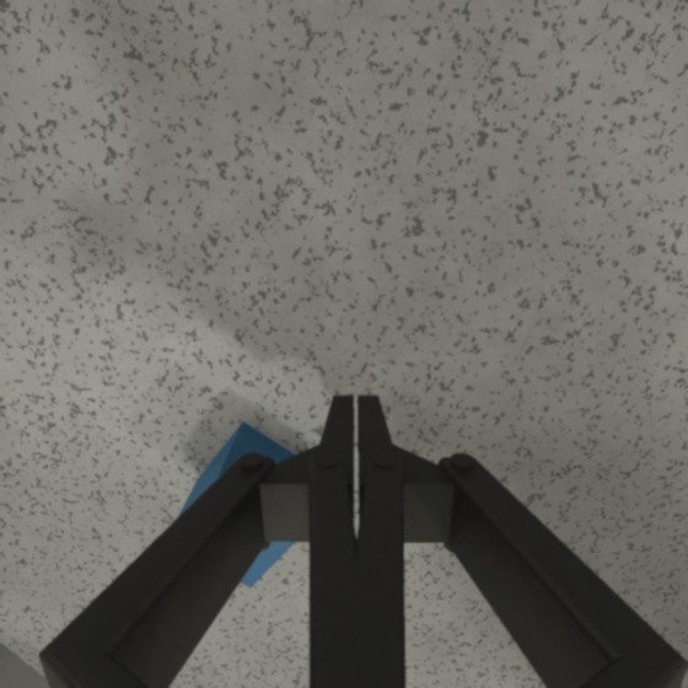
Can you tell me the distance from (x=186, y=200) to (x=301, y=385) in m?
0.060

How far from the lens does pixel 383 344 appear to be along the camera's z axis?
127 millimetres

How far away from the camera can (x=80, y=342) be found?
129 mm

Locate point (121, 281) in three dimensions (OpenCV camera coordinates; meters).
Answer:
(-0.062, -0.017, 0.122)

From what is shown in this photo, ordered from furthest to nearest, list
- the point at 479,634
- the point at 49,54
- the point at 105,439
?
1. the point at 479,634
2. the point at 105,439
3. the point at 49,54

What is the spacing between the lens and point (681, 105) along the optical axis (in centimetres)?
10.3

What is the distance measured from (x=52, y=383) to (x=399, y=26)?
0.137m

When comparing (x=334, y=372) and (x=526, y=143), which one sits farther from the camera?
(x=334, y=372)

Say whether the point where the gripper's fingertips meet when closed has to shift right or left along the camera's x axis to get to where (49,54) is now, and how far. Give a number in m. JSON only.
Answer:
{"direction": "left", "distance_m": 0.072}

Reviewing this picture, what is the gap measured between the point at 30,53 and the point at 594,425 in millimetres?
180

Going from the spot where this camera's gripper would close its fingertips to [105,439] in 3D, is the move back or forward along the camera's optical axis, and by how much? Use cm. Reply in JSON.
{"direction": "forward", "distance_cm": 2.1}

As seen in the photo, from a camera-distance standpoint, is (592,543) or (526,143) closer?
(526,143)

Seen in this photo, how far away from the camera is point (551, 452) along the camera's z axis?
0.456 ft

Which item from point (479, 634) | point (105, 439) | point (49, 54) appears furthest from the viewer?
point (479, 634)

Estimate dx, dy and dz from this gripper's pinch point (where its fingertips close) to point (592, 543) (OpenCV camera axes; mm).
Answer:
(83, 49, 32)

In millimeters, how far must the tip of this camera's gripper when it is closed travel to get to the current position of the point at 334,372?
17

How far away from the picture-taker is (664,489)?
0.143 m

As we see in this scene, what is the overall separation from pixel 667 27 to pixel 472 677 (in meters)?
0.225

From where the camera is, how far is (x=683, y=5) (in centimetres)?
9.6

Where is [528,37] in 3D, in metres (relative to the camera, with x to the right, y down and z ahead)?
(0.042, -0.069, 0.098)

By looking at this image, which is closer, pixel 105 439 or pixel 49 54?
pixel 49 54

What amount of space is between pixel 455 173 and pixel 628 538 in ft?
0.449

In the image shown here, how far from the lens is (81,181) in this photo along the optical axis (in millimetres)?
112

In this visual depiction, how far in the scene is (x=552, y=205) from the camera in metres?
0.112

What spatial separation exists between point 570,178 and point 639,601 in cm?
15.5

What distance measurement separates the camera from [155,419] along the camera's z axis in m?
0.138

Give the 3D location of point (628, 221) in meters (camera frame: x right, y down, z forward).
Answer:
(0.073, -0.031, 0.112)
